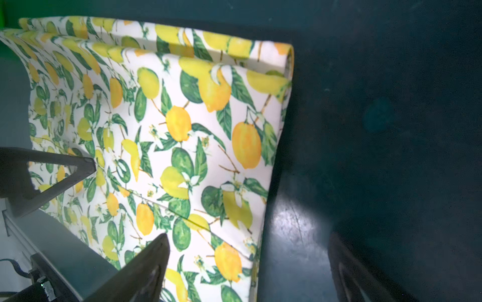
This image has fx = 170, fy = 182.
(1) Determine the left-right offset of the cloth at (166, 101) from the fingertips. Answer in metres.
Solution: 0.054 metres left
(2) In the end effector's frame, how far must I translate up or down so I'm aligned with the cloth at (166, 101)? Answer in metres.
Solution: 0.061 metres up
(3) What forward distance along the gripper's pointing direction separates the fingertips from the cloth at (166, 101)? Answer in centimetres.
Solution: Approx. 5.7 centimetres
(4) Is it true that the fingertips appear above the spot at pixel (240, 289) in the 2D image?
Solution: Yes
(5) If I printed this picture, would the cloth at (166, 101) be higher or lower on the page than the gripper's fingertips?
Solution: Higher
